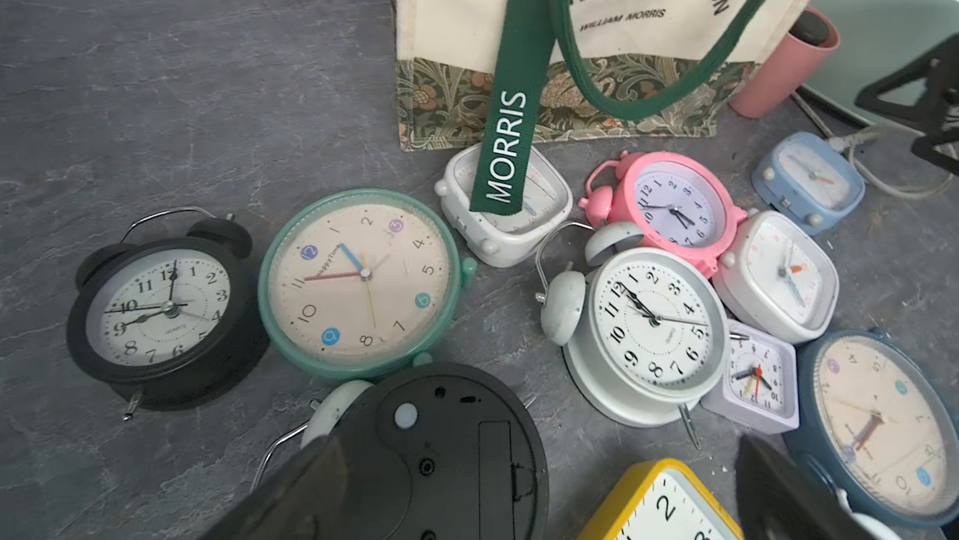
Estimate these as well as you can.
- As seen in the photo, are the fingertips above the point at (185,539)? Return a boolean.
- true
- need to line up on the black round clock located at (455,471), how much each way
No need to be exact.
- left: 2 in, down: 5 in
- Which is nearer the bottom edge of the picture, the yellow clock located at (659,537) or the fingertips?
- the yellow clock located at (659,537)
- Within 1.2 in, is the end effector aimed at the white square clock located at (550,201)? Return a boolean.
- false
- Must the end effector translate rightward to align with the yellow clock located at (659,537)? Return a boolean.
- true
